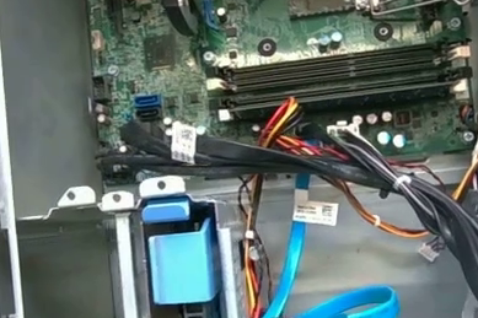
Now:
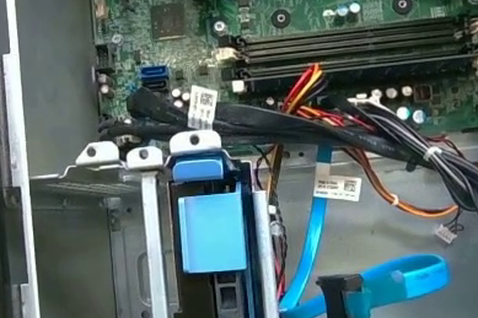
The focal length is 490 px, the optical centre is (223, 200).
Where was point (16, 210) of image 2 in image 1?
[4, 250]
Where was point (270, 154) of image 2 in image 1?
[251, 182]
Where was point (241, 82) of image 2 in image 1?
[226, 112]
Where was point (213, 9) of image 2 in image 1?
[202, 39]
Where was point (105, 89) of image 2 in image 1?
[101, 118]
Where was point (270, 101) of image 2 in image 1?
[256, 128]
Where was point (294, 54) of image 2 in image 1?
[278, 82]
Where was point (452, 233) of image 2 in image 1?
[435, 252]
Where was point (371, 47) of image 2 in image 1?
[352, 74]
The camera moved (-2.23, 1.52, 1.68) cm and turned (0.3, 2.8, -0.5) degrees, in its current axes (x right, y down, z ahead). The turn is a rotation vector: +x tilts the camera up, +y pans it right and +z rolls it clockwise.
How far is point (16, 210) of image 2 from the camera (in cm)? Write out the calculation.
Match in image 1: (4, 250)
Lens distortion: small
Without the rotation = (4, 250) rotated by (-0.3, -2.8, 0.5) degrees = (-26, 252)
Disparity in x = -26 - 16 = -42 px
Pixels from centre = -26 - 223 = -249 px
Depth = (focal length · move right - pixels from centre · move ahead) / disparity = (490 · (-2.23) - (-249) · 1.68) / (-42) = (-1092.7 - (-418.32)) / (-42) = -674.38 / (-42) = 16.1 cm
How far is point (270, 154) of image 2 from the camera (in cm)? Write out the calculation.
Match in image 1: (251, 182)
Lens distortion: small
Without the rotation = (251, 182) rotated by (-0.3, -2.8, 0.5) degrees = (227, 185)
Disparity in x = 227 - 270 = -43 px
Pixels from centre = 227 - 223 = 4 px
Depth = (focal length · move right - pixels from centre · move ahead) / disparity = (490 · (-2.23) - 4 · 1.68) / (-43) = (-1092.7 - 6.72) / (-43) = -1099.42 / (-43) = 25.6 cm
